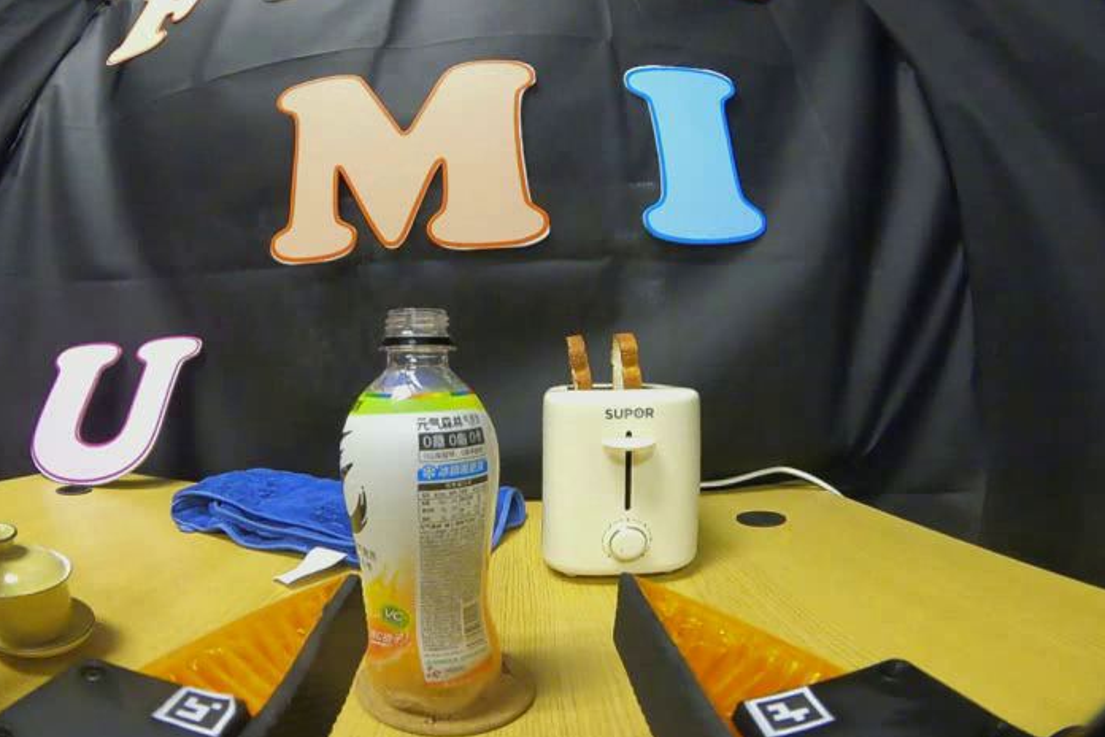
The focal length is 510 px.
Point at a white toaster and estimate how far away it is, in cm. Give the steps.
Pixel: (616, 431)
Endpoints: (543, 479), (699, 479)
Apparent size = 699 - 543 = 156 px
Actual size: about 12.3 cm
Depth = focal length * actual size / apparent size = 510 * 12.3 / 156 = 40.2 cm
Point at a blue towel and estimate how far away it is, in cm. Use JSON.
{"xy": [270, 507], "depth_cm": 53.2}
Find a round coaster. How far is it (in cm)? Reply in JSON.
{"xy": [504, 701], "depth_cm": 21.1}
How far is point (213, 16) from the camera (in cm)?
73.3
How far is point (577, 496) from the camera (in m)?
0.385
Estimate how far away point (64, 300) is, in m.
0.784
